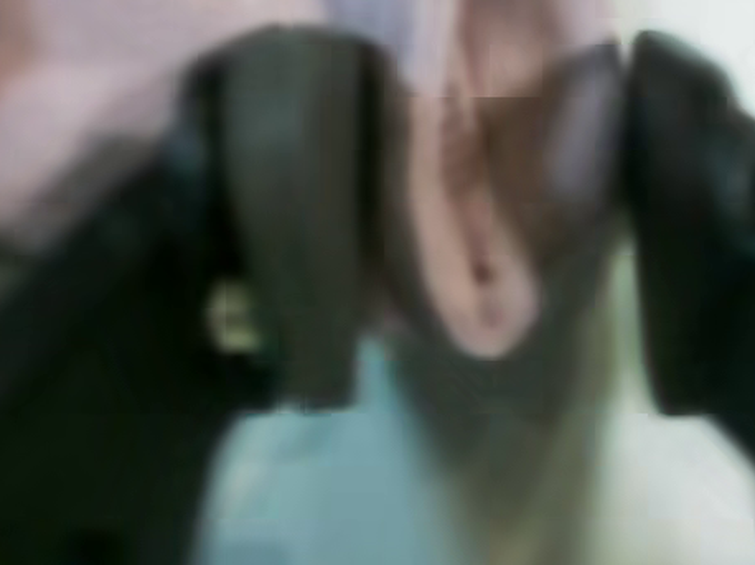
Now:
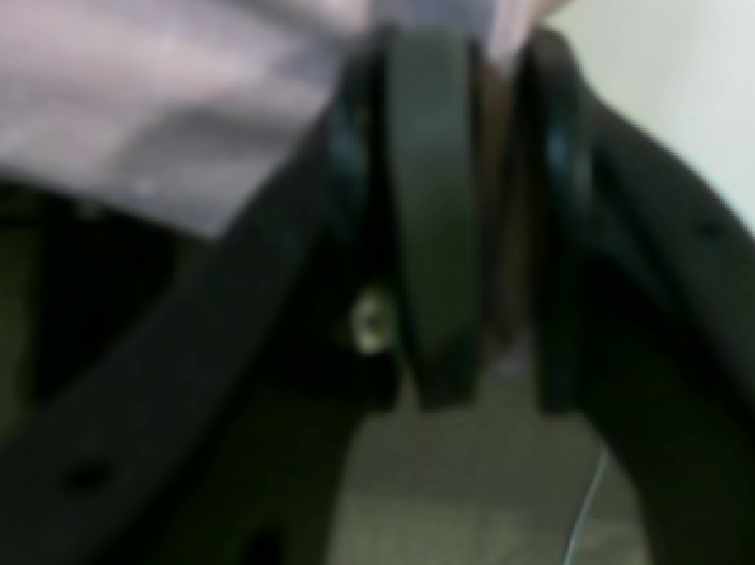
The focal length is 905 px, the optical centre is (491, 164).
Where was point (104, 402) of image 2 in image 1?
on the gripper
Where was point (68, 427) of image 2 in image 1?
on the gripper
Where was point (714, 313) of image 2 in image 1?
on the gripper
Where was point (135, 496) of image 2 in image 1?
on the gripper
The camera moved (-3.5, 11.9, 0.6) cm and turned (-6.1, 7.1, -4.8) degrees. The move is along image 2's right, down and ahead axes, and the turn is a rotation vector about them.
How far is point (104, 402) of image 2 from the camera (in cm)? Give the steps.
Same point in image 1: it moves with the camera, so can't triangulate
Depth ~ 6.4 cm
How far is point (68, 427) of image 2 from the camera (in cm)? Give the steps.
Same point in image 1: it moves with the camera, so can't triangulate
Depth ~ 6.2 cm
